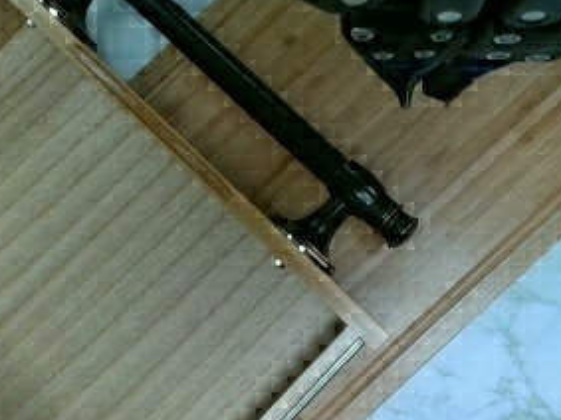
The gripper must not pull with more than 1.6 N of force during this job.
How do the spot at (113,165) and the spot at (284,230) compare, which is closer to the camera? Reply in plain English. the spot at (284,230)
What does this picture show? It shows a close view from above of a wooden drawer with a dark bar fixed to its front, with part of a black gripper at the top edge and a pale marbled surface at the corner.
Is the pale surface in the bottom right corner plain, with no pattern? No, it has a marbled pattern.
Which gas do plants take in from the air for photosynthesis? Carbon dioxide
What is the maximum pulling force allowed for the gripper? 1.6 N
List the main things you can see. Wooden drawer, dark handle, black gripper, wooden surface, pale marbled surface
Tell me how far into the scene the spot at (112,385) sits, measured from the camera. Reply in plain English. Depth: 17.2 in.
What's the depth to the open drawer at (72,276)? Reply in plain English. That's 17.6 in.
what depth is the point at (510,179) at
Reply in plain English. 16.5 in or so.
